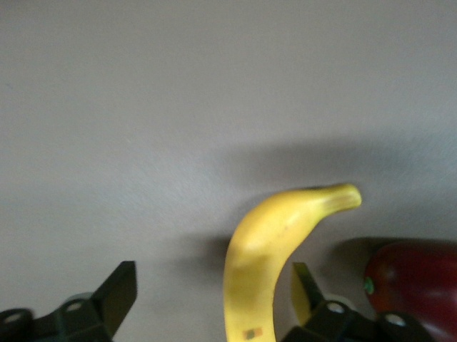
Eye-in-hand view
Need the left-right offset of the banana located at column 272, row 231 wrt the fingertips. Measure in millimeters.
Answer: 36 mm right.
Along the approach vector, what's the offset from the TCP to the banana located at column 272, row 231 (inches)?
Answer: Approx. 0.4 in.
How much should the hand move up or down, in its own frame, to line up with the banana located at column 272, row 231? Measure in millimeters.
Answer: 26 mm up.
